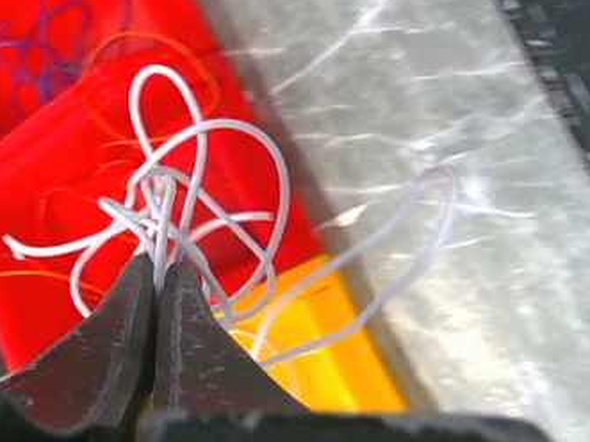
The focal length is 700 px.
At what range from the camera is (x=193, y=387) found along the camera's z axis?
0.08m

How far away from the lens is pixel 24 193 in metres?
0.40

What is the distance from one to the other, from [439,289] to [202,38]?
18.1 centimetres

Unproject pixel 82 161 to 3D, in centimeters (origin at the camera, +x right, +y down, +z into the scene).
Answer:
(-12.5, -3.5, 39.8)

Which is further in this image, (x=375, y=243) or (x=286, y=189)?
(x=375, y=243)

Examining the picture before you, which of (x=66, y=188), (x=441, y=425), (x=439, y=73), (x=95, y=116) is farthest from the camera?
(x=66, y=188)

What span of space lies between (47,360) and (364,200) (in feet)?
1.00

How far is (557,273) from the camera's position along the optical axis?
0.36 metres

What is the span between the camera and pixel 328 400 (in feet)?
1.24

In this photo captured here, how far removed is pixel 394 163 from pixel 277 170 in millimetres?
62

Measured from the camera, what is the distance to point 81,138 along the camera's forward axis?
36.2 cm

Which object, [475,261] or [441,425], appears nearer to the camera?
[441,425]

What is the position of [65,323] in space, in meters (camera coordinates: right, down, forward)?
(-0.140, 0.063, 0.414)

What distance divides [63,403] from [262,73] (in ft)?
1.10

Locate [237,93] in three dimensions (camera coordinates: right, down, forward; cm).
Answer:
(-3.1, -6.8, 36.9)

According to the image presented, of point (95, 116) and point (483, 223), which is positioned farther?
point (483, 223)

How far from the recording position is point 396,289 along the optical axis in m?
0.38

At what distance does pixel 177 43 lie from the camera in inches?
14.01

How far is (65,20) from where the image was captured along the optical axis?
43.1cm

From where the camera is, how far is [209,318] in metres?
0.11

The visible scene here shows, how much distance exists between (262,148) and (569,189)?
148 mm

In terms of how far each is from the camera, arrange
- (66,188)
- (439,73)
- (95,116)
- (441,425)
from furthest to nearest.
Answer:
(66,188) > (439,73) > (95,116) > (441,425)

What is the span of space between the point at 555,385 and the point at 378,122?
156 millimetres
